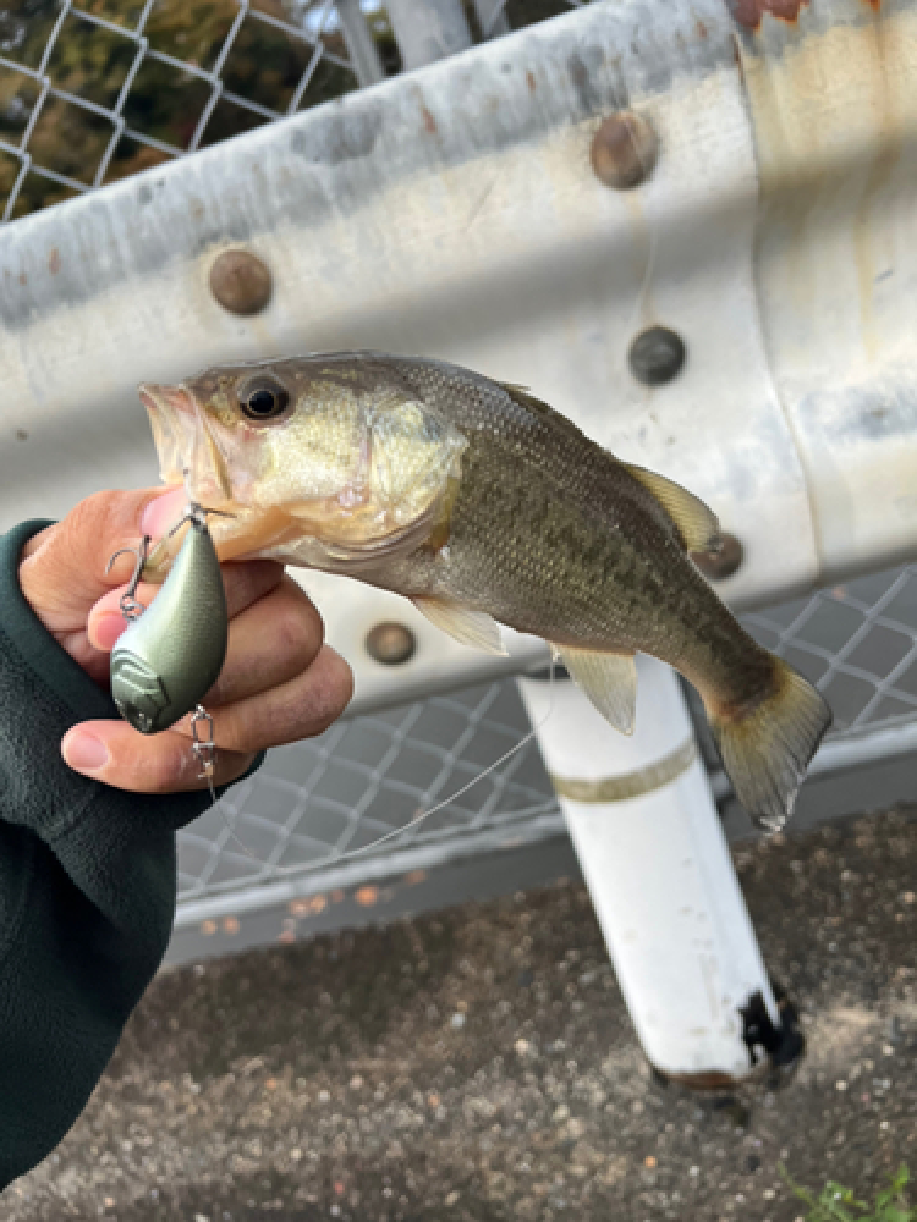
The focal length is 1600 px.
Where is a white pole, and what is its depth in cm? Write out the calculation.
Pixel: (661, 873)
Opposite edges: (568, 683), (729, 1079)
Size in pixels = √((729 − 568)² + (1079 − 683)²) = 427 px
Physical size ≈ 35.0 cm
Depth = focal length × physical size / size in pixels = 1600 × 35.0 / 427 = 131.1 cm
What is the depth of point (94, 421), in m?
1.150
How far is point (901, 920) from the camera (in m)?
1.513
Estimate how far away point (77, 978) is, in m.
1.019
